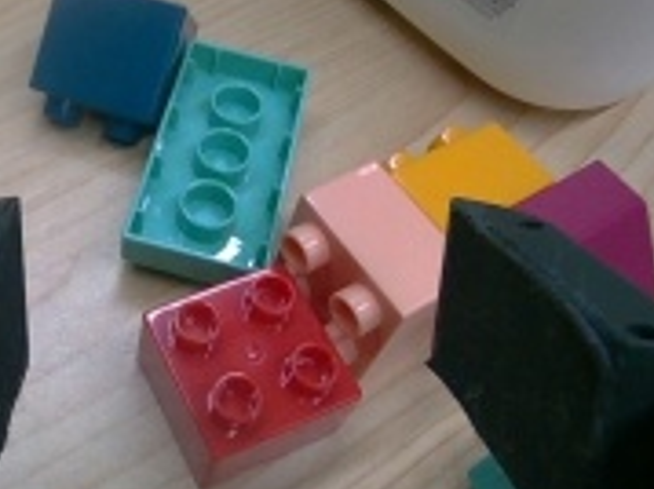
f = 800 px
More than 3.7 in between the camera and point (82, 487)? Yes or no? yes
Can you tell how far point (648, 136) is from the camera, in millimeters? approx. 242 mm
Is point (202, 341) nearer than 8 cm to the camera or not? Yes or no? no
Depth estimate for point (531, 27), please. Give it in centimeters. approx. 20.3 cm
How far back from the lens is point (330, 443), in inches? approx. 6.5 in
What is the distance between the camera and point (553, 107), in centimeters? approx. 22.5 cm
